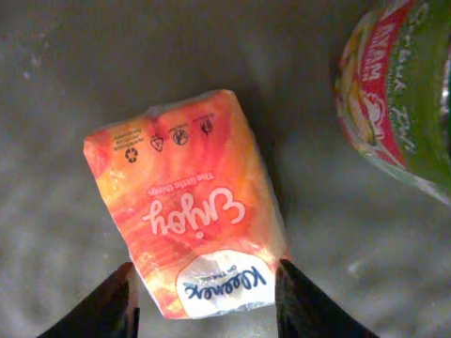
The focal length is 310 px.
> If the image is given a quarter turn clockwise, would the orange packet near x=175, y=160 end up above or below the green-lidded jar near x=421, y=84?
above
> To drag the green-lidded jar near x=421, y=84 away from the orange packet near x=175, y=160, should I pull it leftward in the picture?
no
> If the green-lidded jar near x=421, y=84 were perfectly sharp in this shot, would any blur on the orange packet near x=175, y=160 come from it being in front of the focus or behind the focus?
behind the focus
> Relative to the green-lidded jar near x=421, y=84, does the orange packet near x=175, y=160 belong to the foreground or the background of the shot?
the background
